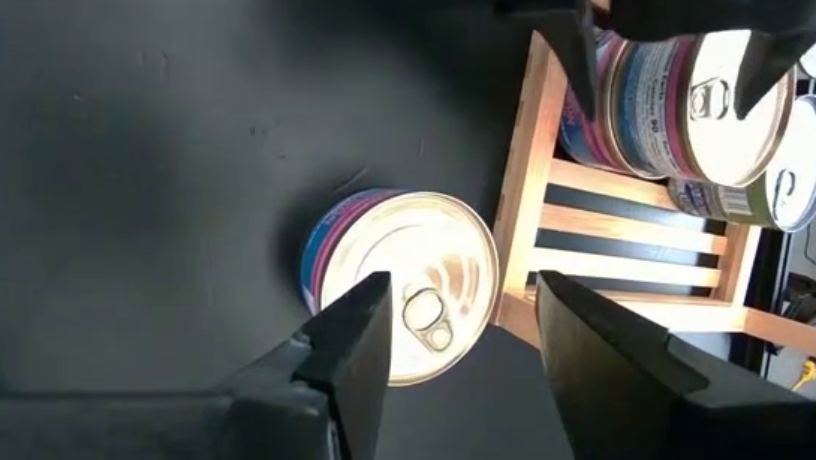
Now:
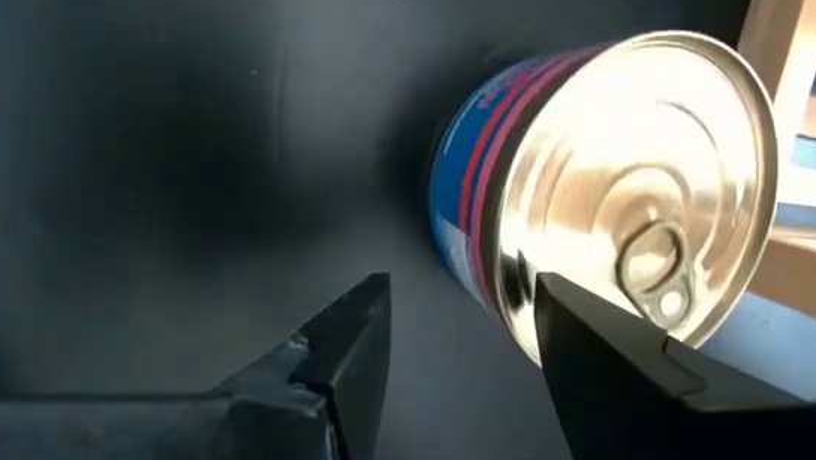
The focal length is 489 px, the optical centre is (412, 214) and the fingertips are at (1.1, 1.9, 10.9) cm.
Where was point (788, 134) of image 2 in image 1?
[531, 229]
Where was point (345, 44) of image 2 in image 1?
[248, 186]
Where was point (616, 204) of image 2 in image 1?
[401, 278]
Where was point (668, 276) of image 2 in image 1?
[436, 320]
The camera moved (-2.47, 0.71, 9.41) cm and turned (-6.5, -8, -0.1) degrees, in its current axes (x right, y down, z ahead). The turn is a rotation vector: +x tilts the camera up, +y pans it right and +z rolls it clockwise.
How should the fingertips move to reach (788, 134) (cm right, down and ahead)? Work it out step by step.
In image 1: (531, 229)
Lens distortion: small
Corrected for the turn = (531, 229) rotated by (6.5, 8, 0.1) degrees = (607, 173)
Disparity in x = 607 - 788 = -181 px
Pixels from centre = 607 - 412 = 195 px
Depth = (focal length · move right - pixels from centre · move ahead) / disparity = (489 · (-2.47) - 195 · 9.41) / (-181) = (-1207.83 - 1834.95) / (-181) = -3042.78 / (-181) = 16.8 cm
Right of the camera ≈ 13.1 cm
Down from the camera ≈ -2.8 cm
From the fingertips = (right, down, depth) - fingertips = (13.1, -2.8, 16.8) - (1.1, 1.9, 10.9) = (12.0, -4.7, 5.9) cm
Between the fingers? no
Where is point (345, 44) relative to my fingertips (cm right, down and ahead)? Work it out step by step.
In image 1: (248, 186)
Lens distortion: small
Corrected for the turn = (248, 186) rotated by (6.5, 8, 0.1) degrees = (320, 131)
Disparity in y = 131 - 44 = 87 px
Pixels from centre = 131 - 214 = -83 px
Depth = (focal length · move down - pixels from centre · move ahead) / disparity = (489 · 0.71 - (-83) · 9.41) / 87 = (347.19 - (-781.03)) / 87 = 1128.22 / 87 = 13.0 cm
Right of the camera = (x - centre x) · depth / focal length = (345 - 412) · 13.0 / 489 = -1.8 cm
Down from the camera = (y - centre y) · depth / focal length = (44 - 214) · 13.0 / 489 = -4.5 cm
From the fingertips = (right, down, depth) - fingertips = (-1.8, -4.5, 13.0) - (1.1, 1.9, 10.9) = (-2.9, -6.4, 2.1) cm
Between the fingers? no
